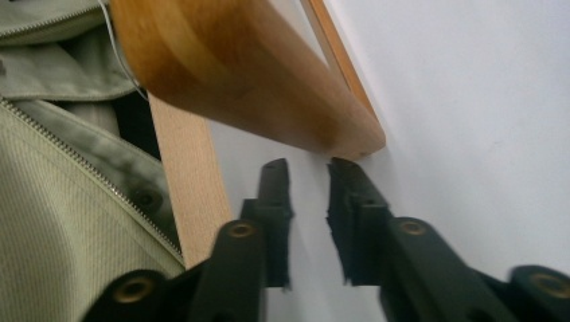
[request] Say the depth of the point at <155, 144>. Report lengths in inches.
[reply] 8.5 inches
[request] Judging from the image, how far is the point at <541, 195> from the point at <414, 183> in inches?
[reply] 2.3 inches
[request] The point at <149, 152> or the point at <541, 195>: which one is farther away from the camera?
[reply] the point at <149, 152>
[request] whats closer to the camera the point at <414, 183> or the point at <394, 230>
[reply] the point at <394, 230>
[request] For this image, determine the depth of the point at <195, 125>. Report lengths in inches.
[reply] 6.2 inches
